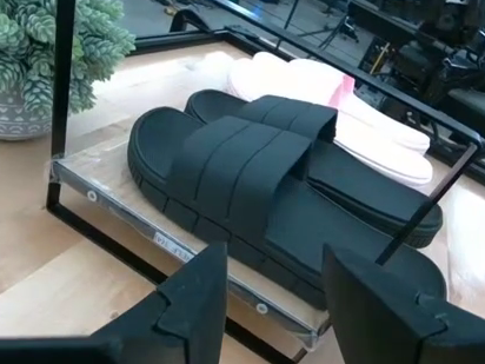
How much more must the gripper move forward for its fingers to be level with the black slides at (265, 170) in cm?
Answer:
~12.3 centimeters
